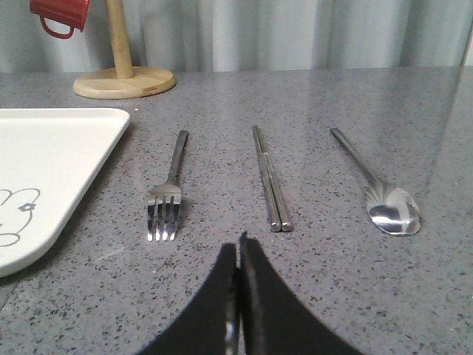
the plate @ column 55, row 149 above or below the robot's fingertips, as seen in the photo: above
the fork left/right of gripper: left
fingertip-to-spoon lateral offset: 108 mm right
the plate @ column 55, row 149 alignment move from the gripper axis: 180 mm left and 38 mm down
